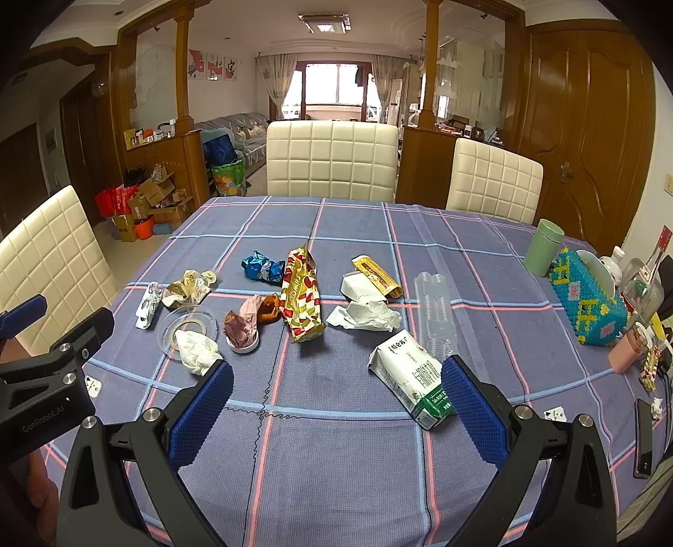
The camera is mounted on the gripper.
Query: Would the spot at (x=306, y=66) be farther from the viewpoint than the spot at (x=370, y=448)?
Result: yes
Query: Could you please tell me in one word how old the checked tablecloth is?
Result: Unknown
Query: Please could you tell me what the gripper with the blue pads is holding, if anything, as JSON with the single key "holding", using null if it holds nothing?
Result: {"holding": null}
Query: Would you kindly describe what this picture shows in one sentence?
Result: A table with a blue checked cloth is scattered with crumpled wrappers, tissues and a carton, with cream chairs around it and a living area behind, while robotic gripper parts are visible in the foreground.
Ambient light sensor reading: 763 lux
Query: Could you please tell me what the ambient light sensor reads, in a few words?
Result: It reads 763 lux.
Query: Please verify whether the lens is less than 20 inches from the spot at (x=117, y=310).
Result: yes
